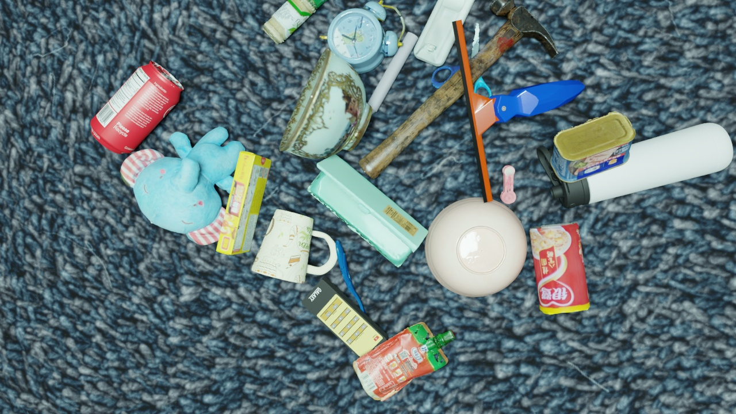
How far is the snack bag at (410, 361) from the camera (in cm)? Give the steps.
Edges: (361, 384), (452, 331)
True size parallel to the image plane ≈ 15.6 cm
Size in pixels = √((452 - 361)² + (384 - 331)²) = 105 px
Focal length ≈ 530 px
Depth = focal length · true size / size in pixels = 530 · 15.6 / 105 = 78.7 cm
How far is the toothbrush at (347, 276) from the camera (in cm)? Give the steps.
Edges: (337, 240), (362, 311)
True size parallel to the image plane ≈ 11.6 cm
Size in pixels = √((362 - 337)² + (311 - 240)²) = 75 px
Depth = focal length · true size / size in pixels = 530 · 11.6 / 75 = 82.0 cm
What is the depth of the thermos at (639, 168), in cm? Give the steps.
Edges: (548, 176), (733, 150)
True size parallel to the image plane ≈ 26.1 cm
Size in pixels = √((733 - 548)² + (176 - 150)²) = 187 px
Depth = focal length · true size / size in pixels = 530 · 26.1 / 187 = 74.0 cm
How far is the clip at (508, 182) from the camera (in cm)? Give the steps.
Edges: (508, 164), (508, 204)
True size parallel to the image plane ≈ 5.8 cm
Size in pixels = 204 - 164 = 40 px
Depth = focal length · true size / size in pixels = 530 · 5.8 / 40 = 76.8 cm
